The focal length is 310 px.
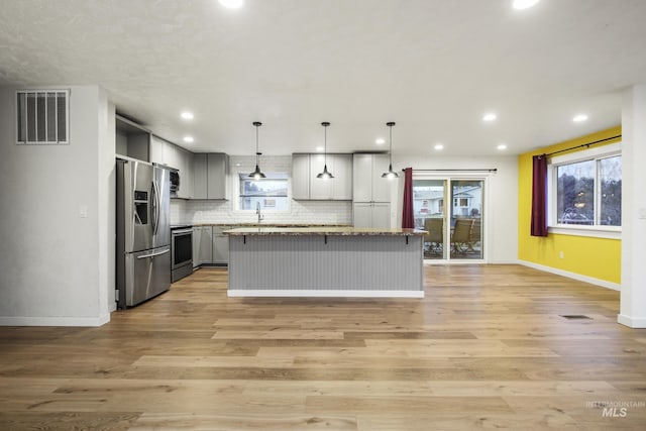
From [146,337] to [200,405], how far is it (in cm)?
132

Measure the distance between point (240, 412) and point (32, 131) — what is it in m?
3.38

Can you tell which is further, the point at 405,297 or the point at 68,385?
the point at 405,297

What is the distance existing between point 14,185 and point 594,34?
5.12 meters

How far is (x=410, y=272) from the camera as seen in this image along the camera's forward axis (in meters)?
4.13

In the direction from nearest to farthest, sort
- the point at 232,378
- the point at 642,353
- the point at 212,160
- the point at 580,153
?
the point at 232,378 < the point at 642,353 < the point at 580,153 < the point at 212,160

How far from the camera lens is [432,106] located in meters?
3.60

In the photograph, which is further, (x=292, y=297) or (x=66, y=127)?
(x=292, y=297)

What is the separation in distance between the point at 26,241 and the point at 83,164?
3.12 ft

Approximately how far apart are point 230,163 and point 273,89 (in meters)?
3.99

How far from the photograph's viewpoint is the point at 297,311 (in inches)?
140

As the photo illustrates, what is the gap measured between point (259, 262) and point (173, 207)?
3.00 metres

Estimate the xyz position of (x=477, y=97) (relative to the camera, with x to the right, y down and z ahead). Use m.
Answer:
(1.67, -1.27, 3.31)

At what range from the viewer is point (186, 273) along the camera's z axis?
216 inches

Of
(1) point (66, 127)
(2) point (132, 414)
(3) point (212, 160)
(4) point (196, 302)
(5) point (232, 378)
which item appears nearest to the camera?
(2) point (132, 414)

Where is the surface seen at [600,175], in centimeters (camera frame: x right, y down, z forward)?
(447, -65, 496)

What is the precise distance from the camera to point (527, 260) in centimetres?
648

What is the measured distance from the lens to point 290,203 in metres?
6.84

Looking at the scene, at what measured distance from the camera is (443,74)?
9.04 ft

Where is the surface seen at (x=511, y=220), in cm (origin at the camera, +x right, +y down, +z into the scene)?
(413, 11, 675)

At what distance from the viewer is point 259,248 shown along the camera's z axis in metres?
4.18

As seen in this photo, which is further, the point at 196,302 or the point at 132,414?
the point at 196,302

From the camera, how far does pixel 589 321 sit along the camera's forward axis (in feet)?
10.6
